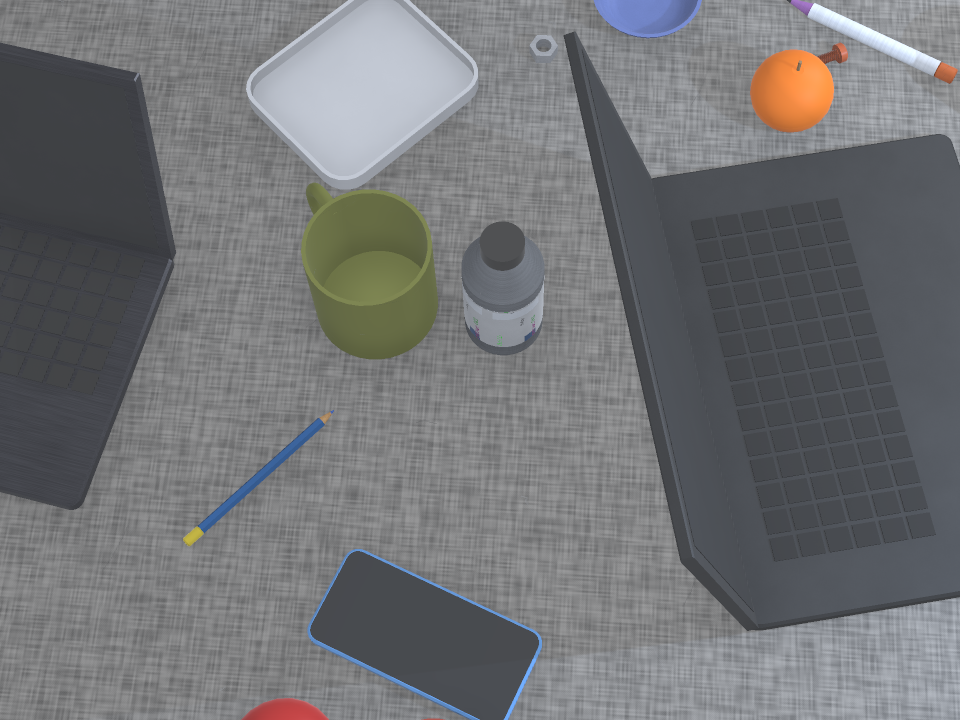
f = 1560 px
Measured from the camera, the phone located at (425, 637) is 1040 millimeters away.
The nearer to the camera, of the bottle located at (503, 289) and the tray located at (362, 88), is the bottle.
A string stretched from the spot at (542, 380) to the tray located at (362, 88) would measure 281 millimeters.
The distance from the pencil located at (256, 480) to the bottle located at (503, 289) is 220 millimeters.
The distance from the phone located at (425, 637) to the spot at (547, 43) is 481 millimeters.
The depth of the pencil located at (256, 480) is 1087 millimeters.
